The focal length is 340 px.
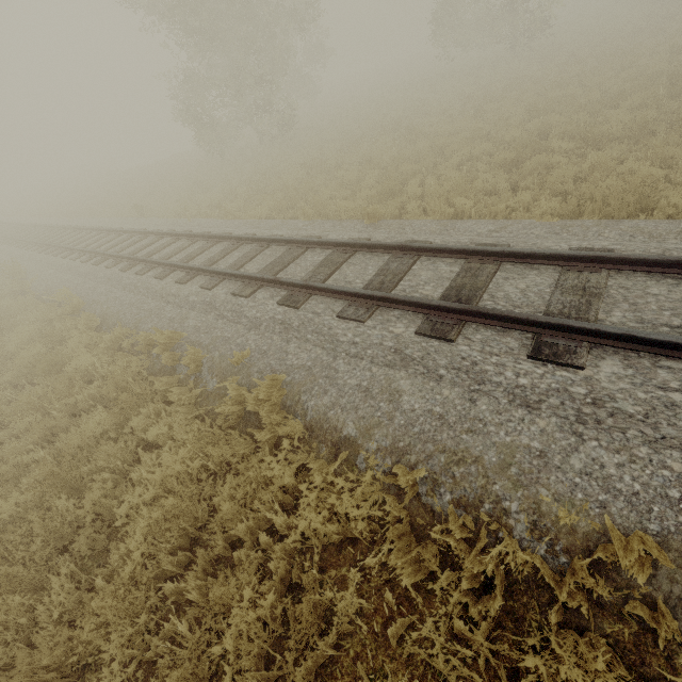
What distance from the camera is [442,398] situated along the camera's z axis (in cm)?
398

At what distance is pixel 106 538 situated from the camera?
4305 millimetres

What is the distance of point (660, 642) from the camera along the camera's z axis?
231 cm

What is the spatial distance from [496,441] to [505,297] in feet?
7.36

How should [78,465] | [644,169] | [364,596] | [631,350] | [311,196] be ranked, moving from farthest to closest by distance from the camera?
1. [311,196]
2. [644,169]
3. [78,465]
4. [631,350]
5. [364,596]

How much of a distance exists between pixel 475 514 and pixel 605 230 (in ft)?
17.1

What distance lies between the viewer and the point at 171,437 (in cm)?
514

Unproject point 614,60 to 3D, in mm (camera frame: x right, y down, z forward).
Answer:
(12337, -12673, 15391)

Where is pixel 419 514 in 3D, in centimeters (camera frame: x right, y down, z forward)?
(79, 175, 344)

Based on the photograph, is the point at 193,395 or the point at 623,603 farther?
the point at 193,395

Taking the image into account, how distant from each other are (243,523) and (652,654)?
11.5 ft

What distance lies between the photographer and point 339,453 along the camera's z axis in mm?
4121

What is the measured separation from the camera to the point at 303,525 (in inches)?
133

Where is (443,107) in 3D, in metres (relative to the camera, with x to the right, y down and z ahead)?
(5.15, -11.70, 17.06)

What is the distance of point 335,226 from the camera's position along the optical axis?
8828mm

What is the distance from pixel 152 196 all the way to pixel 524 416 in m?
23.1

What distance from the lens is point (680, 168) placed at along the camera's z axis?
6.82 meters

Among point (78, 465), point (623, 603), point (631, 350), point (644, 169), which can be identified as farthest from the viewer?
point (644, 169)

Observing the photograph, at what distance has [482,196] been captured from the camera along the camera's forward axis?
8.49m

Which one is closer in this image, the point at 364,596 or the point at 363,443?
the point at 364,596

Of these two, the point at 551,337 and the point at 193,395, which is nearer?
the point at 551,337
